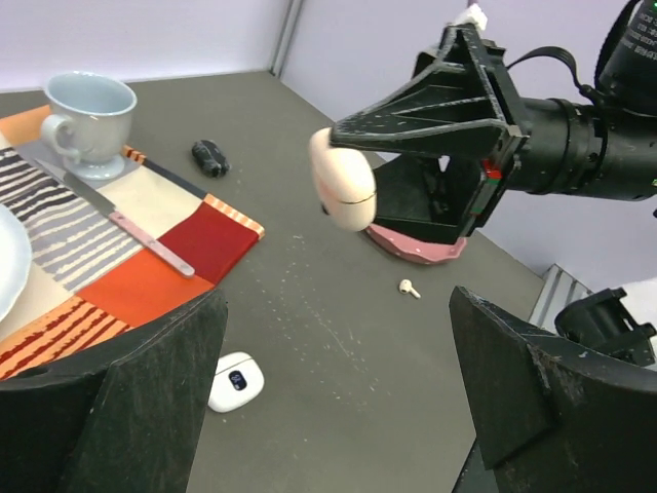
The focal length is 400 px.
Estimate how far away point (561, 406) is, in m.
0.074
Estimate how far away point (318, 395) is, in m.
0.389
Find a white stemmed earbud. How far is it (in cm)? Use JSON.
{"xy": [407, 288], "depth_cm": 53.6}
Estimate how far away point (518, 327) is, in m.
0.106
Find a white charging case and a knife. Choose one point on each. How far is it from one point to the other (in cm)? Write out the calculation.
White charging case: pixel (343, 175), depth ≈ 18.8 cm
Knife: pixel (94, 197), depth ≈ 44.7 cm
Offset in the image plane ≈ 27.4 cm
Depth offset = 44.7 - 18.8 = 25.9 cm
Total distance = sqrt(offset in the image plane^2 + depth offset^2) = sqrt(27.4^2 + 25.9^2) = 37.7 cm
